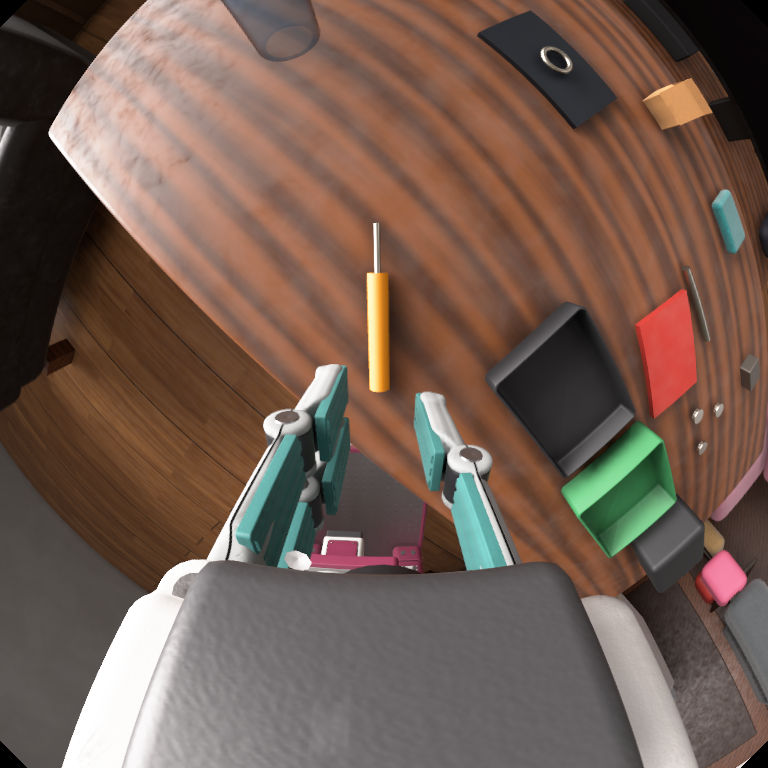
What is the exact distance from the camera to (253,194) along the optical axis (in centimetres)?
25.4

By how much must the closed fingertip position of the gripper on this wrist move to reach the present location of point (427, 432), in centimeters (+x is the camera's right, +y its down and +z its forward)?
(1.7, -0.1, -1.7)

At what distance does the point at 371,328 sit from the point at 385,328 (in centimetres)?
1.3

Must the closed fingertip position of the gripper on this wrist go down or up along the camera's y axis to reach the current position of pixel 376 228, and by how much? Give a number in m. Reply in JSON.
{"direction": "up", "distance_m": 0.159}

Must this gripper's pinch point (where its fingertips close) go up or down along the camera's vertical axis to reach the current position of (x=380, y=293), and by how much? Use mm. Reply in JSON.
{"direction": "up", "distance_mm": 100}

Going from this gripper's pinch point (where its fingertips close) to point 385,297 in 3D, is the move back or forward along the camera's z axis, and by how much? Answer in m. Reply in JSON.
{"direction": "forward", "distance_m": 0.149}

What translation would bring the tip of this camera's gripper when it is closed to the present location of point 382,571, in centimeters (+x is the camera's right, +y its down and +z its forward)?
(0.1, -0.3, -10.8)

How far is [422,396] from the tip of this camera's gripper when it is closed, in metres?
0.02

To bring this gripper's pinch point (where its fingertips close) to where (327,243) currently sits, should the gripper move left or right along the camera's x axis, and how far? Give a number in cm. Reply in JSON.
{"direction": "left", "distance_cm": 5.3}

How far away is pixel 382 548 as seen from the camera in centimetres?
119.5

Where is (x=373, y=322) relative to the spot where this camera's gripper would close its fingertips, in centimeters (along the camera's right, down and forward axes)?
(-0.9, -7.6, 15.6)

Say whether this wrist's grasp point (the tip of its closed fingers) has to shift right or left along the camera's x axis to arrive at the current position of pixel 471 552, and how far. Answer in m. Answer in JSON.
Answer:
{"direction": "right", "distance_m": 0.024}

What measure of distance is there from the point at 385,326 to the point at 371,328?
0.01 metres

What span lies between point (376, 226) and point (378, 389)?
0.512ft

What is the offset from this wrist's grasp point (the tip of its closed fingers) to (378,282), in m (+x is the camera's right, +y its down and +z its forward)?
(-0.004, -0.110, 0.141)

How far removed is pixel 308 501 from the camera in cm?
9.7

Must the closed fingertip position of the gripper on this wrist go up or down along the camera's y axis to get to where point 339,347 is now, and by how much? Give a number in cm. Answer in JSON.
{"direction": "up", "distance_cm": 5.6}

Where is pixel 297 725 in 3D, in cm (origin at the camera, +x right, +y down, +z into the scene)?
(-0.5, 1.8, 0.9)

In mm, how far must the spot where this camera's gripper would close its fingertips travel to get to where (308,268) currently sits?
214

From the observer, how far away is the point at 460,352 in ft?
1.04
